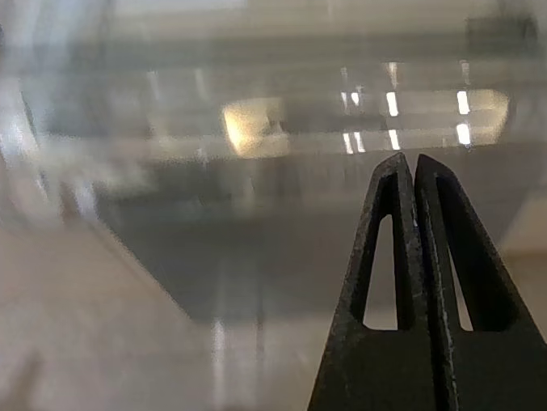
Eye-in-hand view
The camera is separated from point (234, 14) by 50.9 cm.
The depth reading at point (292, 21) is 50.2 cm.
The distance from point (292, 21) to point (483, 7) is 18.7 cm.
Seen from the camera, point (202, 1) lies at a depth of 51.0 cm.
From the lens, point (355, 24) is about 49.6 cm away.
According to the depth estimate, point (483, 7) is 47.7 cm from the camera.
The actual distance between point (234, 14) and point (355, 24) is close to 11.5 cm.
